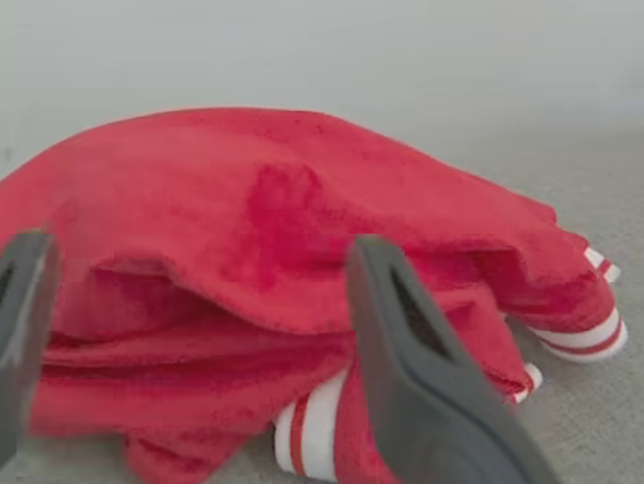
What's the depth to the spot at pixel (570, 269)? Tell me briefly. Somewhere near 0.242 m.
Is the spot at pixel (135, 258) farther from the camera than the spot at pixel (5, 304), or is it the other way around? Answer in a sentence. The spot at pixel (135, 258) lies farther out.
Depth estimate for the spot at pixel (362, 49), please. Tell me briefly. 0.667 m or so.
